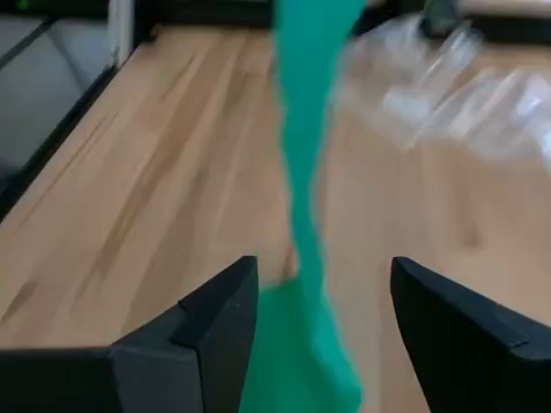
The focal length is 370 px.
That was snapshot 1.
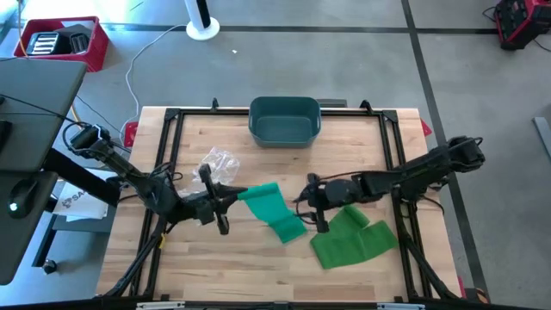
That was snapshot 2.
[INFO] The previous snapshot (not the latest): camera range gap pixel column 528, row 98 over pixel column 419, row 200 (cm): 7.7
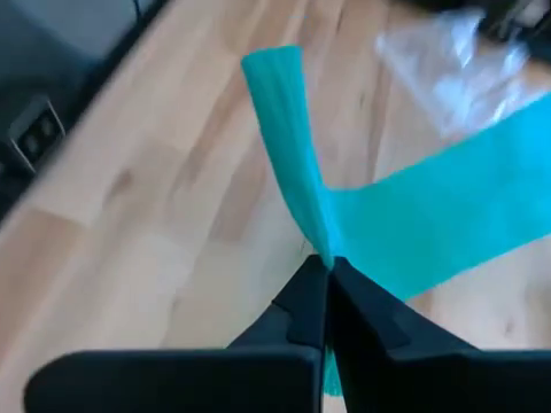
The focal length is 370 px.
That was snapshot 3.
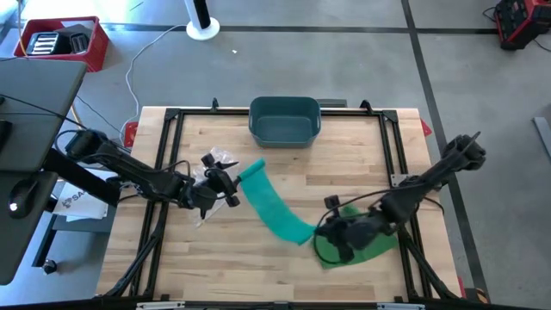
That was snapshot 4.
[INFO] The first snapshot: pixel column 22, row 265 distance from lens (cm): 29.6
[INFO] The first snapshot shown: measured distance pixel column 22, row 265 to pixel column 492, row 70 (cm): 53.9
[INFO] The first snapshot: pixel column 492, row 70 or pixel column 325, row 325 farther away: pixel column 492, row 70
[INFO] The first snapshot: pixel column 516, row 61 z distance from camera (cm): 46.2
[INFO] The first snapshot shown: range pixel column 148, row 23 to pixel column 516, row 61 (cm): 49.8
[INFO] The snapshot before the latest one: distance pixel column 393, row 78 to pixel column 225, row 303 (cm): 33.8
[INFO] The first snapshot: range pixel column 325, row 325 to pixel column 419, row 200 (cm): 14.6
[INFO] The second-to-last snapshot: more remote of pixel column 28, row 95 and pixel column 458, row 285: pixel column 458, row 285
